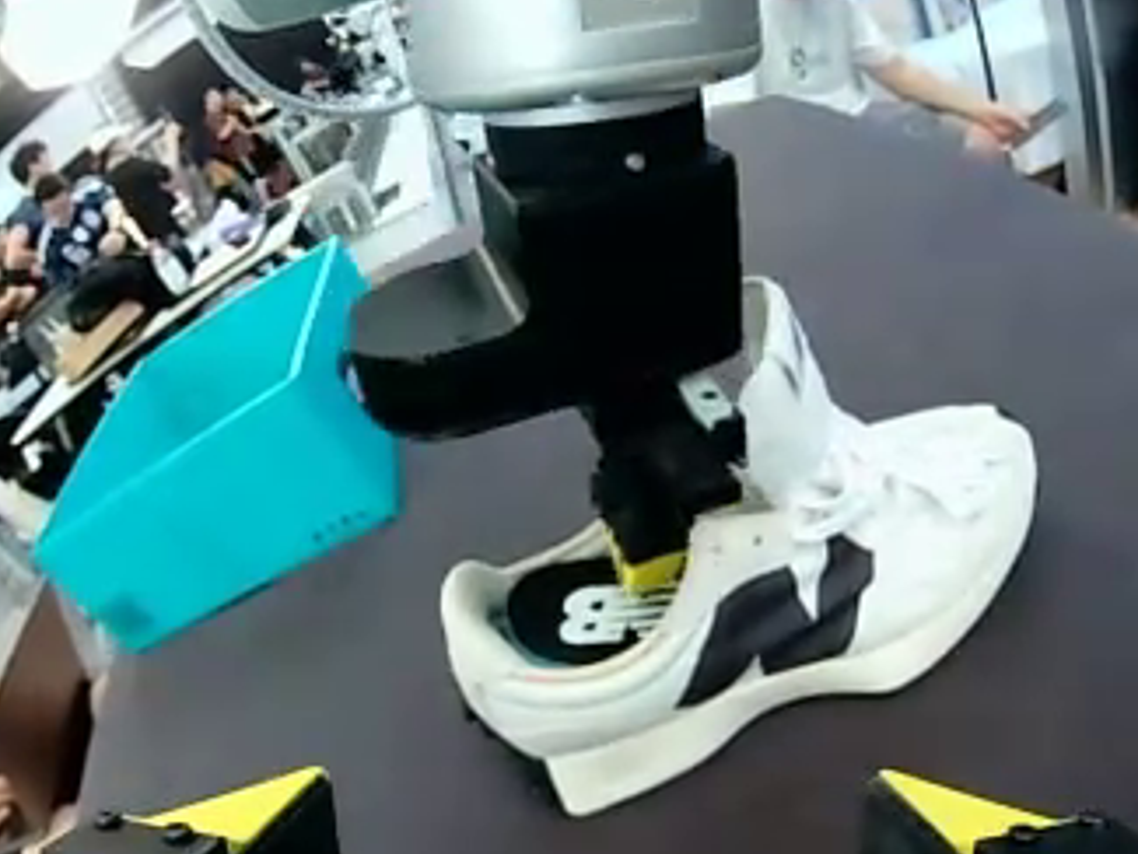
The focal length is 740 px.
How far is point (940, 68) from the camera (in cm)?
165.8
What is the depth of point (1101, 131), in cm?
140.6
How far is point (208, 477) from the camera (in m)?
0.49
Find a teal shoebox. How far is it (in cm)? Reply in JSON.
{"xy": [232, 460], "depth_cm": 48.5}
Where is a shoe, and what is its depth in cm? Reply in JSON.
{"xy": [870, 540], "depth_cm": 28.5}
